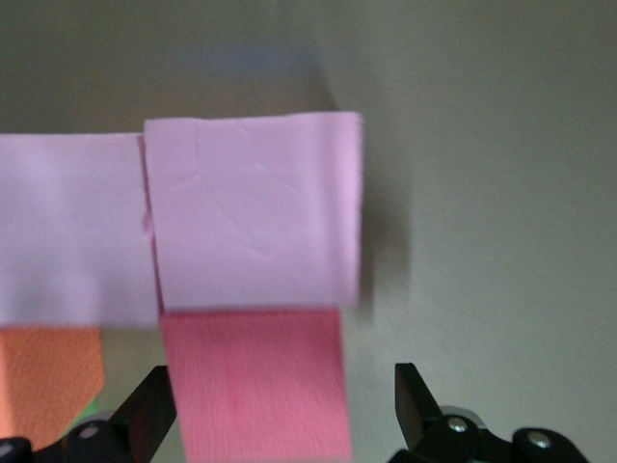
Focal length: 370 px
Query: Which ways, and how much each, should the gripper shift so its fingertips land on the orange block @ (x=52, y=375)?
1: 100 millimetres to the right; 1 millimetre down; 5 millimetres back 2: 100 millimetres to the left; 1 millimetre down; 5 millimetres back
Result: 2: 100 millimetres to the left; 1 millimetre down; 5 millimetres back
Query: My fingers vs the pink block @ (x=257, y=378): how far apart, left to right, in mm?
Result: 7 millimetres to the left
